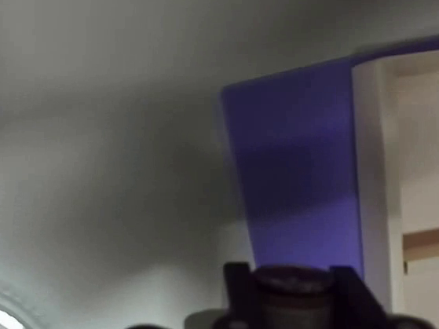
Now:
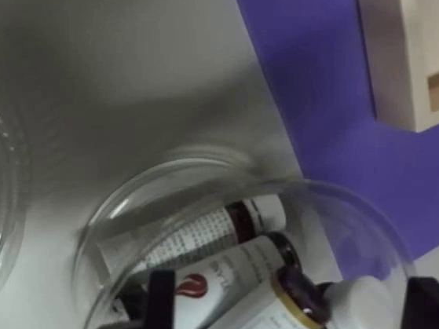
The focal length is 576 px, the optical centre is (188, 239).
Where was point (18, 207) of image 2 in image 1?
out of view
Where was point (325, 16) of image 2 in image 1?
out of view
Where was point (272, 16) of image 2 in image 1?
out of view
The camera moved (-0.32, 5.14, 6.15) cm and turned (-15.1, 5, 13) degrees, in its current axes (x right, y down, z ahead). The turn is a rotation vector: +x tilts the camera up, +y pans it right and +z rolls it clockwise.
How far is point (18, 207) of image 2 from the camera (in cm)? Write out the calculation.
Match in image 1: out of view, so can't triangulate
Depth by eye ≈ 21.2 cm
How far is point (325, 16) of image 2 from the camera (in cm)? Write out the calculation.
Match in image 1: out of view, so can't triangulate
Depth by eye ≈ 22.8 cm
